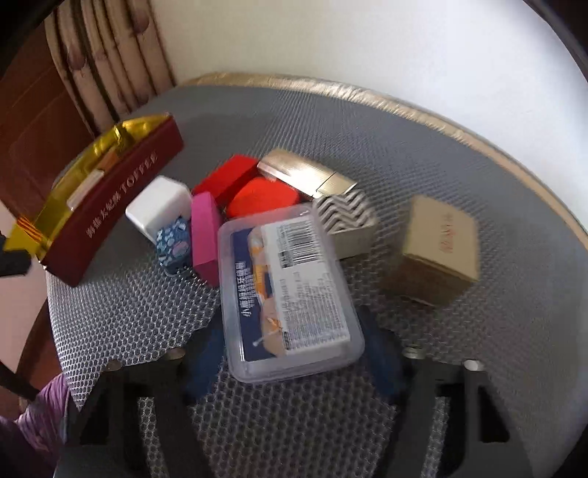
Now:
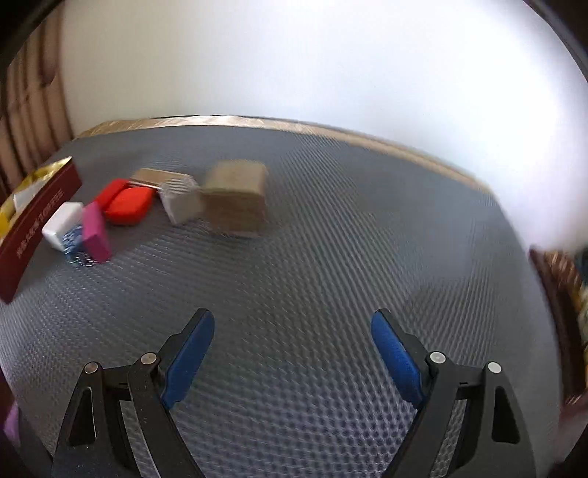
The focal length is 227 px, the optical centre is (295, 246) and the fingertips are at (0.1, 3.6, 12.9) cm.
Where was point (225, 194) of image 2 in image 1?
[431, 264]
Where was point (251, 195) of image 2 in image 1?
[465, 277]
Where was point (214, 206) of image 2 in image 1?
[405, 267]
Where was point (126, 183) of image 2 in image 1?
[254, 166]
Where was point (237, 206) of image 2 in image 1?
[438, 279]
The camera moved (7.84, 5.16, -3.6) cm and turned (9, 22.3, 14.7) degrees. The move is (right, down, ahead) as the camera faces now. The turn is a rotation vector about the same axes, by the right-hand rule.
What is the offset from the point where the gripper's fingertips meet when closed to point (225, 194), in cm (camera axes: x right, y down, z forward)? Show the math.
Match in image 1: (431, 264)
Lens distortion: too large to triangulate
Depth ≈ 15.4 cm
Right of the camera ≈ -5.0 cm
Down from the camera ≈ -3.7 cm
From the fingertips = (right, down, depth) − fingertips = (-5.0, -3.7, 15.4) − (0.1, 3.6, 12.9) = (-5.1, -7.3, 2.5) cm
Between the fingers? no
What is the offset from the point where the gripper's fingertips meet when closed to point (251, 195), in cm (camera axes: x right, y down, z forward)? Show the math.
Match in image 1: (465, 277)
Lens distortion: too large to triangulate
Depth ≈ 15.5 cm
Right of the camera ≈ -3.1 cm
Down from the camera ≈ -3.6 cm
From the fingertips = (right, down, depth) − fingertips = (-3.1, -3.6, 15.5) − (0.1, 3.6, 12.9) = (-3.2, -7.2, 2.6) cm
Between the fingers? no
